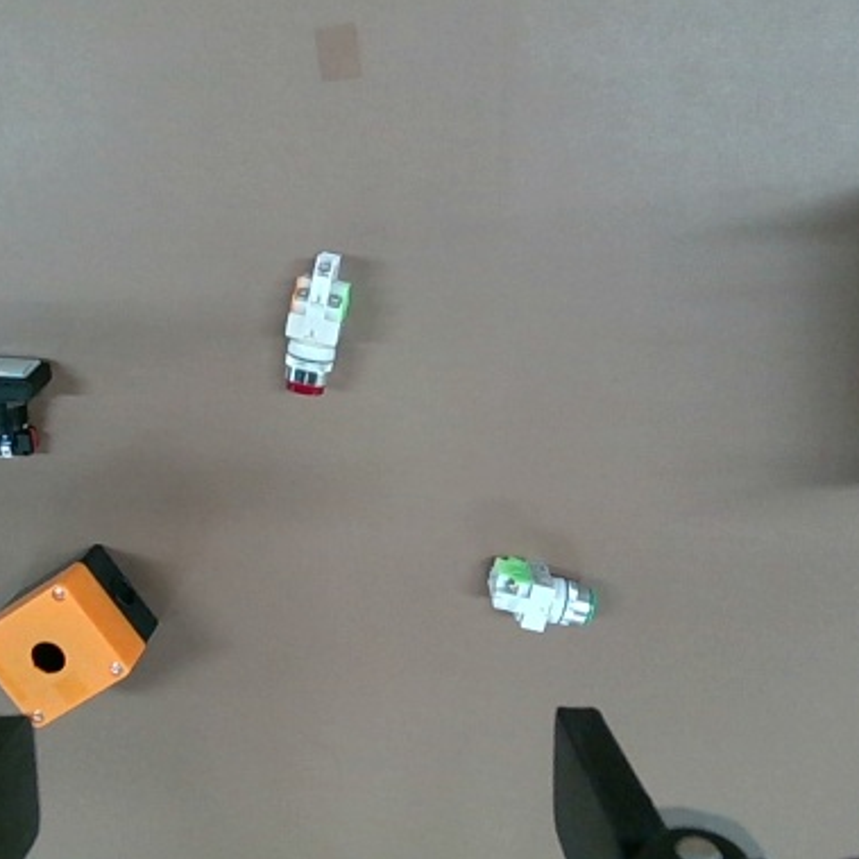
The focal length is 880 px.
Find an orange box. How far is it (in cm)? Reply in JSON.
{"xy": [73, 633], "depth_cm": 52.9}
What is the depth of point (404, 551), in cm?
56.6
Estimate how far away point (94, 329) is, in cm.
54.5
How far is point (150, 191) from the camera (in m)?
0.521
